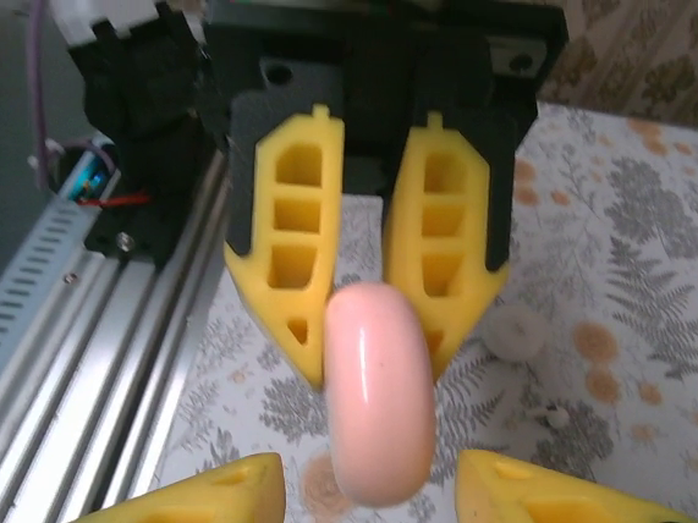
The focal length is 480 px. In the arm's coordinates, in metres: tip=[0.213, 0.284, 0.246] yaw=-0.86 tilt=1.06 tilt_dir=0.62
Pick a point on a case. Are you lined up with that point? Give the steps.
Case: pixel (378, 397)
Spot straight below the gripper: (371, 474)
Error right in the picture ~ -0.001 m
Error up in the picture ~ 0.010 m
Picture right, in the arm's axes = (cos(yaw), sin(yaw)) = (cos(-0.86), sin(-0.86)) = (0.652, -0.758)
Picture up, in the arm's axes = (-sin(yaw), cos(yaw)) = (0.758, 0.652)
Move = error right * picture right + error up * picture up = -0.001 * (0.652, -0.758) + 0.010 * (0.758, 0.652) = (0.007, 0.007) m
New position = tip + move = (0.213, 0.284) + (0.007, 0.007) = (0.220, 0.291) m
Distance to move = sqrt(0.007**2 + 0.007**2) = 0.010 m
Lined up (within 0.02 m)? 0.010 < 0.02, so yes
